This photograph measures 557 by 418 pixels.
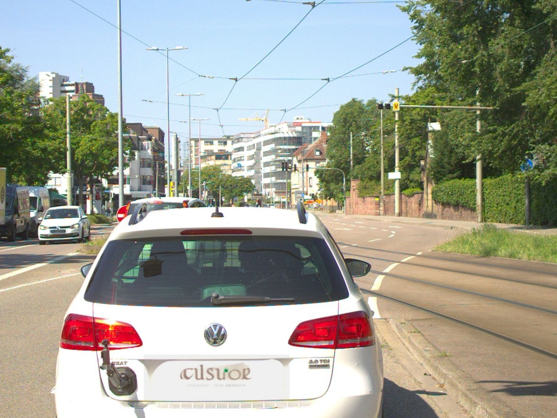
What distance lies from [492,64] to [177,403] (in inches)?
1820

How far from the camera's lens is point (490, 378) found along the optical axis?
10.4m

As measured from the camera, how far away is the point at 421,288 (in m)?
21.9

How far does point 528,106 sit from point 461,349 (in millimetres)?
43465

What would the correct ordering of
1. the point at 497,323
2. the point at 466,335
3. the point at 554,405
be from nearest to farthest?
1. the point at 554,405
2. the point at 466,335
3. the point at 497,323

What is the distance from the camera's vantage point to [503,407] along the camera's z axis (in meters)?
9.01

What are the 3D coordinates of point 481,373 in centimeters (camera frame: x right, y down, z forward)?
(165, 133, 1070)

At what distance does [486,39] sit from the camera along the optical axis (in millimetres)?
51706

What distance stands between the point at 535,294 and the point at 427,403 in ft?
35.0

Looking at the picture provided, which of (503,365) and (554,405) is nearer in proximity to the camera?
(554,405)

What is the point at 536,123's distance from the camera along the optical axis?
5213cm

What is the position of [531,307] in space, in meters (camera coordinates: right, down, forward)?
(3.40, 1.32, 17.70)

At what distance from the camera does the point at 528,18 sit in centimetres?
5208

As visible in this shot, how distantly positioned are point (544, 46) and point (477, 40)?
3907 millimetres

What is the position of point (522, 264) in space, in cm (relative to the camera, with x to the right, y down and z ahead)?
(536, 122, 2894)

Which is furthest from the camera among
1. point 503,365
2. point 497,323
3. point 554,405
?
point 497,323

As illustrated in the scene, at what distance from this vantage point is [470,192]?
79301 mm

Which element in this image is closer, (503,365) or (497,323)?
(503,365)

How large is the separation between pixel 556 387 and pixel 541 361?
1725 millimetres

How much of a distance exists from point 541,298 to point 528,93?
1240 inches

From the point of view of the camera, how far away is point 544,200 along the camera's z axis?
60.9m

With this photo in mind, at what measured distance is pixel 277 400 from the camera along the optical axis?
6087mm
